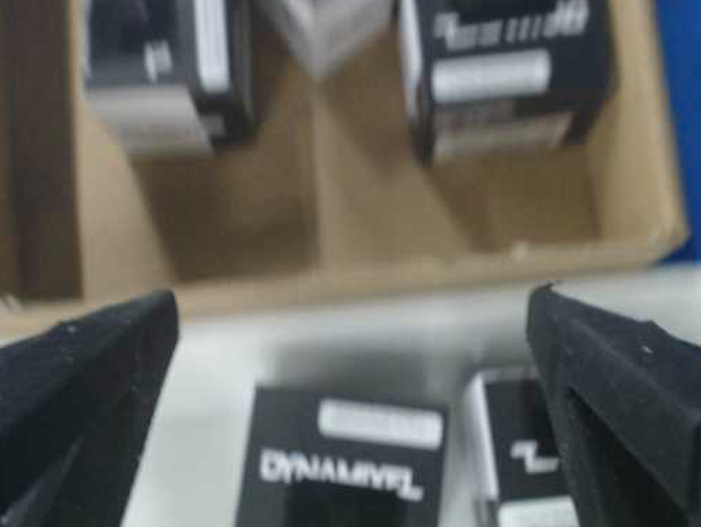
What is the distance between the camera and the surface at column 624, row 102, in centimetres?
Its depth is about 28.3 centimetres.

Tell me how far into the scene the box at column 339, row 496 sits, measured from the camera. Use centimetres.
Approximately 25.4 centimetres.

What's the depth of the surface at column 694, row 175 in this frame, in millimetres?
326 millimetres.

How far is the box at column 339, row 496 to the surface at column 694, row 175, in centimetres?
The distance is about 17.3 centimetres.

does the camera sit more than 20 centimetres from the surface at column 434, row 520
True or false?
true

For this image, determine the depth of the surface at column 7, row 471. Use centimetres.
The surface at column 7, row 471 sits about 9.6 centimetres away.

